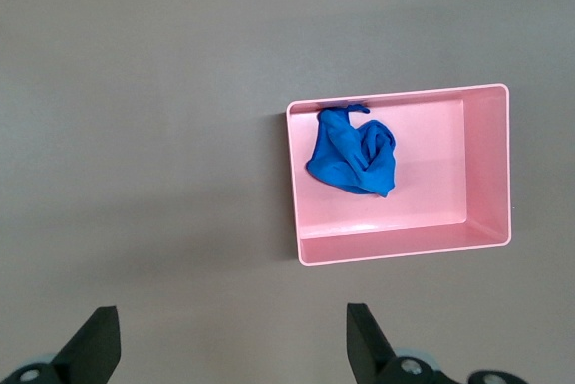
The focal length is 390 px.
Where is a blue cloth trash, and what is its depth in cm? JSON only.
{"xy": [352, 160], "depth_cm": 58.6}
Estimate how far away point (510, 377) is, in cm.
9.6
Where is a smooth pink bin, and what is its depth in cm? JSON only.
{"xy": [447, 203], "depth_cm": 66.5}
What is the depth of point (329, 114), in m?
0.624
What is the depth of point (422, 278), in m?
0.680
